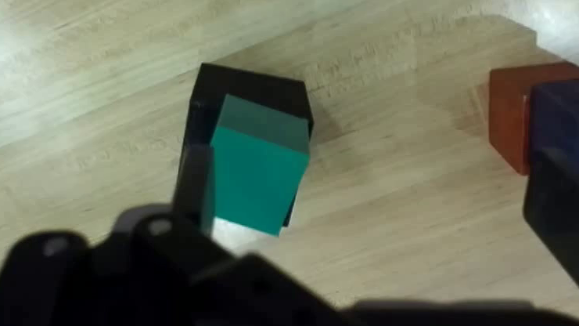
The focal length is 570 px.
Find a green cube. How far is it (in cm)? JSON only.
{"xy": [261, 135], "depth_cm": 25.8}
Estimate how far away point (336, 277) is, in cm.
41.5
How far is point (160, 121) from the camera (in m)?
0.375
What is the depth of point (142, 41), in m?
0.356
